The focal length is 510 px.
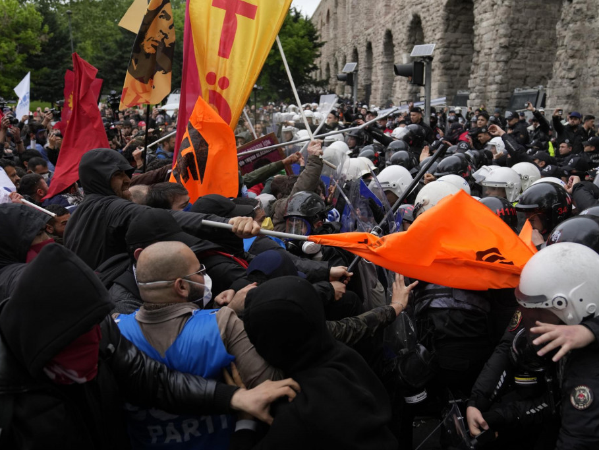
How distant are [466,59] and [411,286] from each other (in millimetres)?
21252

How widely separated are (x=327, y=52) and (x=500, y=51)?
4187 cm

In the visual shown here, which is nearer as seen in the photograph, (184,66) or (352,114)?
(184,66)

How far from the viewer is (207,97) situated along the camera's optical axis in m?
4.77

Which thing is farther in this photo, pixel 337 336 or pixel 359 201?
pixel 359 201

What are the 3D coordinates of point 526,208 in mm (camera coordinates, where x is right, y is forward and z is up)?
(1638, 3681, 121)

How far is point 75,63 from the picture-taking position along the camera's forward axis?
212 inches

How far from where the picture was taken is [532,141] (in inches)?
468

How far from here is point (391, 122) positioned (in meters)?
16.7

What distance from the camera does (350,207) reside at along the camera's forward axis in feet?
14.3

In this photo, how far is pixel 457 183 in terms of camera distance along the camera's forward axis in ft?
14.9

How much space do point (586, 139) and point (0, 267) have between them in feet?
37.5

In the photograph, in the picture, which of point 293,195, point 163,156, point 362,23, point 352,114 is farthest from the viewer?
point 362,23

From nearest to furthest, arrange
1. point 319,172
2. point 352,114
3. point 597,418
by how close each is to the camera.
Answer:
point 597,418 → point 319,172 → point 352,114

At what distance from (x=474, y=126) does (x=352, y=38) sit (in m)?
30.6

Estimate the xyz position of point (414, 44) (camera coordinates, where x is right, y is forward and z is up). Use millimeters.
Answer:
(5856, 26028, 9210)

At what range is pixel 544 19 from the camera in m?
17.2

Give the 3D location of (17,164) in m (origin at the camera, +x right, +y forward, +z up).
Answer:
(-4.32, 7.72, 0.92)

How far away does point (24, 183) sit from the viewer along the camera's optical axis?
5.02 m

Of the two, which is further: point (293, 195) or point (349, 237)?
point (293, 195)

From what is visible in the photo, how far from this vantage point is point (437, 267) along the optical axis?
2763 mm

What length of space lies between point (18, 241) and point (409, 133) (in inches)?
288

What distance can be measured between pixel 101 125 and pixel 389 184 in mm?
3080
